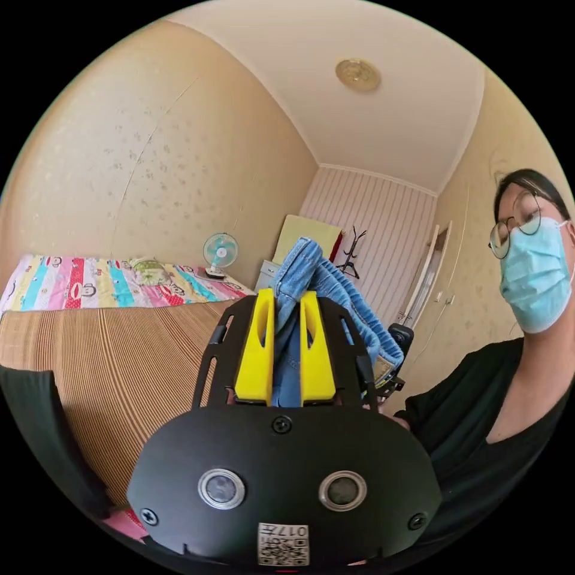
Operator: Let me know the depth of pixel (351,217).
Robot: roughly 2.52 meters
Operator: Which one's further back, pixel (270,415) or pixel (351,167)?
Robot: pixel (351,167)
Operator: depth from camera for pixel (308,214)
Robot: roughly 2.82 meters
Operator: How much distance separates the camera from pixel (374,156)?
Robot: roughly 1.87 meters
